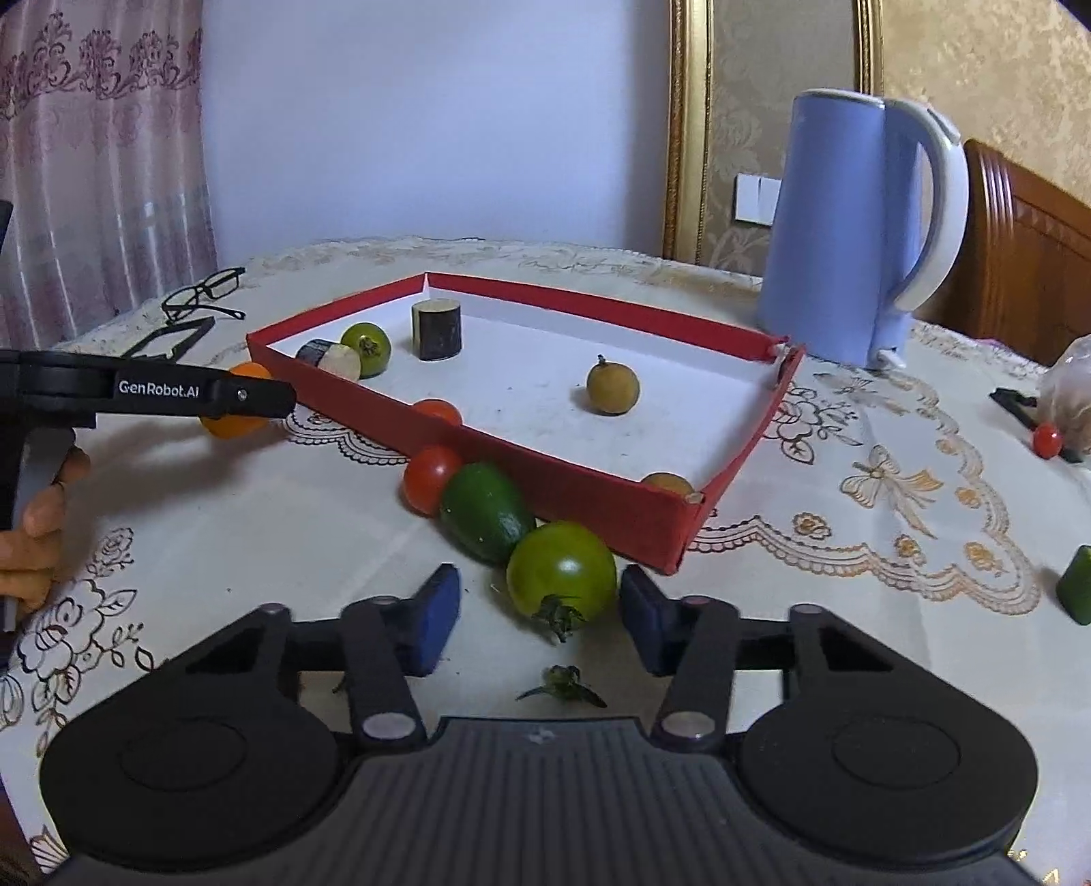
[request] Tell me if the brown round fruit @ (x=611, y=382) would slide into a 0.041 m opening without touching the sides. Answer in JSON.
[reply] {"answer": true}
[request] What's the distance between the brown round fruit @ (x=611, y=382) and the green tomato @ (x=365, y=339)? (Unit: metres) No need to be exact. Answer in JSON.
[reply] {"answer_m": 0.15}
